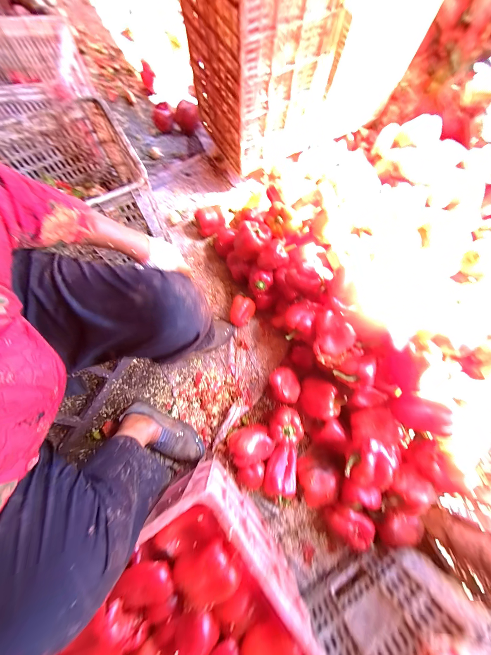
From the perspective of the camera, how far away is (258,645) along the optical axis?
1.230 feet

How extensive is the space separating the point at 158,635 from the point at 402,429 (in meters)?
0.63

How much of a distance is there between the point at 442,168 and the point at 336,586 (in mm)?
1293

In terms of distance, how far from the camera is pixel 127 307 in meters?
0.31

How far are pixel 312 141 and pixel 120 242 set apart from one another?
0.87 meters

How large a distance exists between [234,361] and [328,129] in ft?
3.12

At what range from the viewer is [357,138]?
3.187ft

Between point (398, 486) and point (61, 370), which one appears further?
point (398, 486)

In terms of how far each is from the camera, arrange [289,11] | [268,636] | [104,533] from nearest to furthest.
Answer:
[104,533] → [268,636] → [289,11]

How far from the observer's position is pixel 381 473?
53.1 centimetres

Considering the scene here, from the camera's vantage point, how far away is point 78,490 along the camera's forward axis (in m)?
0.30

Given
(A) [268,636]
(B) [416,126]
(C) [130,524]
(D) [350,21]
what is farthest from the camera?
(B) [416,126]

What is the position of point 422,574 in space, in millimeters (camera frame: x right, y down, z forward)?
(371, 516, 498)

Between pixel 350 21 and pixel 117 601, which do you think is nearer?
pixel 117 601

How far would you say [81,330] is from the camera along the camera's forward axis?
1.045 feet

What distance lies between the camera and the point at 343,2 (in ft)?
1.85

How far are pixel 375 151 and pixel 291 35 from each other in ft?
1.62

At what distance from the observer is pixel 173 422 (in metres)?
0.65

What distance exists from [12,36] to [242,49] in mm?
784

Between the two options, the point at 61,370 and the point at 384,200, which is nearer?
the point at 61,370

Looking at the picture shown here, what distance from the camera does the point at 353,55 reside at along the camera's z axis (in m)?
0.72

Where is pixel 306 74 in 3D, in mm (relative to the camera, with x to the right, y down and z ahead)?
(171, -713, 672)

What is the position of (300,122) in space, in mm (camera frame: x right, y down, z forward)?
(186, -697, 809)
